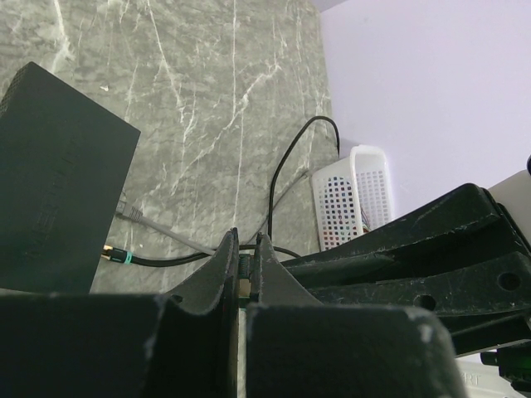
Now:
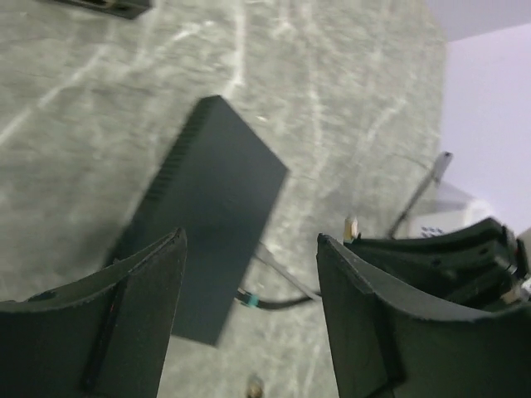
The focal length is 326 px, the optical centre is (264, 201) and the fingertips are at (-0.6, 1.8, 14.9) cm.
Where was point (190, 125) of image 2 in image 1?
[5, 95]
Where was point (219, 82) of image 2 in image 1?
[41, 55]
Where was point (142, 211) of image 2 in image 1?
out of view
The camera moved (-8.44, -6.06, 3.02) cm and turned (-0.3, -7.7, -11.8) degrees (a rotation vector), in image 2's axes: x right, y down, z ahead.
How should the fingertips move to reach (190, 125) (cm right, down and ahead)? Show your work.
In image 1: (5, 95)
Lens distortion: small
Corrected for the turn = (5, 95) rotated by (0.3, 7.7, 11.8) degrees = (93, 60)
Shift in x = 93 - 190 = -97 px
Pixels from centre = 93 - 264 = -171 px
Depth = (focal length · move right - pixels from centre · move ahead) / shift = (326 · (-8.44) - (-171) · 3.02) / (-97) = (-2751.44 - (-516.42)) / (-97) = -2235.02 / (-97) = 23.0 cm
Right of the camera = (x - centre x) · depth / focal length = (190 - 264) · 23.0 / 326 = -5.2 cm
Down from the camera = (y - centre y) · depth / focal length = (125 - 201) · 23.0 / 326 = -5.4 cm
Offset = (right, down, depth) - fingertips = (-5.2, -5.4, 23.0) - (-0.6, 1.8, 14.9) = (-4.6, -7.2, 8.1) cm
Would closing now pinch that exact spot? no
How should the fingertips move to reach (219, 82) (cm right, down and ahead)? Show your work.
In image 1: (41, 55)
Lens distortion: small
Corrected for the turn = (41, 55) rotated by (0.3, 7.7, 11.8) degrees = (131, 28)
Shift in x = 131 - 219 = -88 px
Pixels from centre = 131 - 264 = -133 px
Depth = (focal length · move right - pixels from centre · move ahead) / shift = (326 · (-8.44) - (-133) · 3.02) / (-88) = (-2751.44 - (-401.66)) / (-88) = -2349.78 / (-88) = 26.7 cm
Right of the camera = (x - centre x) · depth / focal length = (219 - 264) · 26.7 / 326 = -3.7 cm
Down from the camera = (y - centre y) · depth / focal length = (82 - 201) · 26.7 / 326 = -9.7 cm
Offset = (right, down, depth) - fingertips = (-3.7, -9.7, 26.7) - (-0.6, 1.8, 14.9) = (-3.1, -11.5, 11.8) cm
Would closing now pinch that exact spot? no
